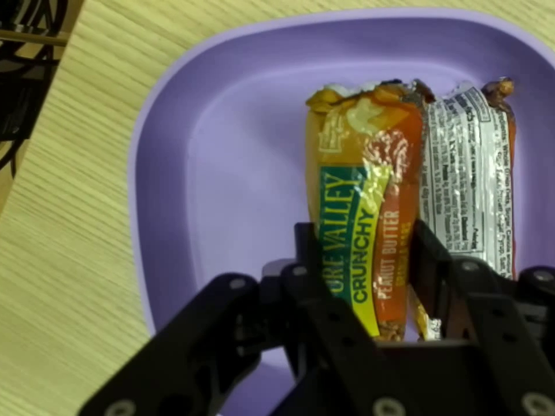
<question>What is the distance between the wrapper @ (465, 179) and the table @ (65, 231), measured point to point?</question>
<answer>Roughly 19.4 cm</answer>
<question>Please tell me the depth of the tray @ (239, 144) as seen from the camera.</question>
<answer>Roughly 19.9 cm</answer>
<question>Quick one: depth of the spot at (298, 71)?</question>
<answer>Roughly 18.8 cm</answer>
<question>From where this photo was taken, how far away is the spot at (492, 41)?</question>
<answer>Roughly 15.6 cm</answer>
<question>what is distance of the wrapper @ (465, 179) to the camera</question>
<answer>Roughly 16.0 cm</answer>
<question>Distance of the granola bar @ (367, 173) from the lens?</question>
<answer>Roughly 14.2 cm</answer>
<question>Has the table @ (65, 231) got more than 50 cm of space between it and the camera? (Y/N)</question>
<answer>N</answer>
